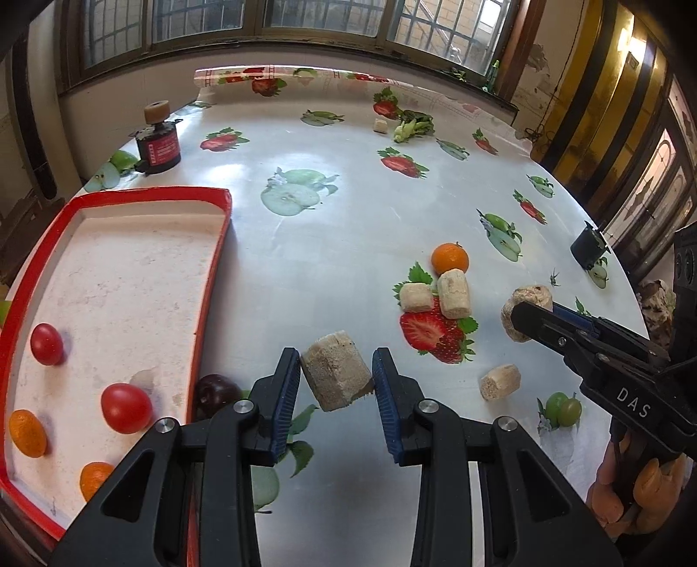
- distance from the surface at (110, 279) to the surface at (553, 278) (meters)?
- Approximately 0.496 m
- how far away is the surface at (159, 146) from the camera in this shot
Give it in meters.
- Approximately 0.245 m
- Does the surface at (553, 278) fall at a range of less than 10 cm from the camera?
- No
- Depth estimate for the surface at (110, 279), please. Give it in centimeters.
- Approximately 16.8 cm
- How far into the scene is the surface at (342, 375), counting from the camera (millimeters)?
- Approximately 105 mm
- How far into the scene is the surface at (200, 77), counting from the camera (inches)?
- Approximately 13.6 in
